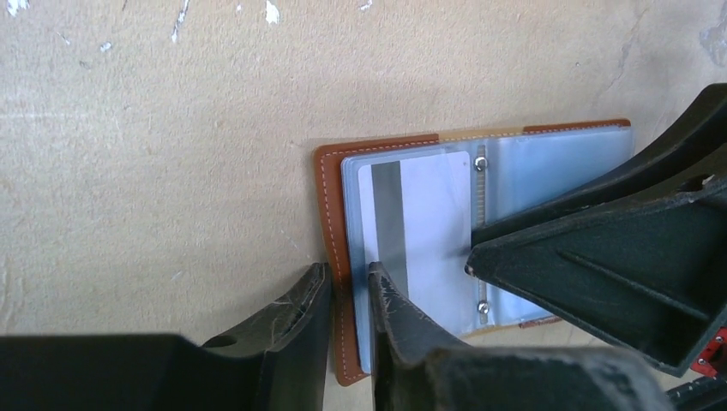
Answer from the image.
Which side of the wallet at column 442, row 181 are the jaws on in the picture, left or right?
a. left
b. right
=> a.
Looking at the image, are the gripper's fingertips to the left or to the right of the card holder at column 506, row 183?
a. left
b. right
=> a.
